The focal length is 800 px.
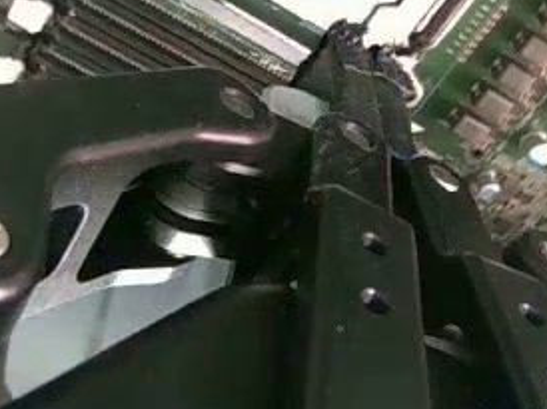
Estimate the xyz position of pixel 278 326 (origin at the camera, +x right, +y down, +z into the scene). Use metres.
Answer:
(0.001, 0.012, 0.083)

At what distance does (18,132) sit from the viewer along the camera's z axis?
0.08 m

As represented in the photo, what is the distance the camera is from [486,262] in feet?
0.33

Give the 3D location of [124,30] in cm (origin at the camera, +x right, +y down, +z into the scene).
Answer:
(-4.3, -5.0, 22.6)

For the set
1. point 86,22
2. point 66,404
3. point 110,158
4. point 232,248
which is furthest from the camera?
point 86,22

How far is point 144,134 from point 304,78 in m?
0.07

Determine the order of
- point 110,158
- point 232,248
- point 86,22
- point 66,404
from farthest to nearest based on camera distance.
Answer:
point 86,22 > point 232,248 > point 110,158 > point 66,404

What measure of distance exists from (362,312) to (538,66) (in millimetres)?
170

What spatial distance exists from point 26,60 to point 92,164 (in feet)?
0.49

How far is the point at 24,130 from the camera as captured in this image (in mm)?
85

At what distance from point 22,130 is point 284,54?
0.15 metres

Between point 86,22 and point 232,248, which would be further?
point 86,22

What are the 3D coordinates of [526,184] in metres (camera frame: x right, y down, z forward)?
(0.082, -0.007, 0.257)

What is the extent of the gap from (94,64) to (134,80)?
0.14 meters

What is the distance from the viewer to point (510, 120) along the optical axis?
242mm

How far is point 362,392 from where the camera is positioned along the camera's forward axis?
7.0cm

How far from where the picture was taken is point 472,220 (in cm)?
11.5

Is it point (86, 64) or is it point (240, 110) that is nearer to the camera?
point (240, 110)

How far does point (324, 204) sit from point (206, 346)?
0.03 m

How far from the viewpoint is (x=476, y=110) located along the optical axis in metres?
0.24

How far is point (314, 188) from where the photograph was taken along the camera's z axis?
0.331ft

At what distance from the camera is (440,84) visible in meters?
0.24

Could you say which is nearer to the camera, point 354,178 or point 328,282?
point 328,282
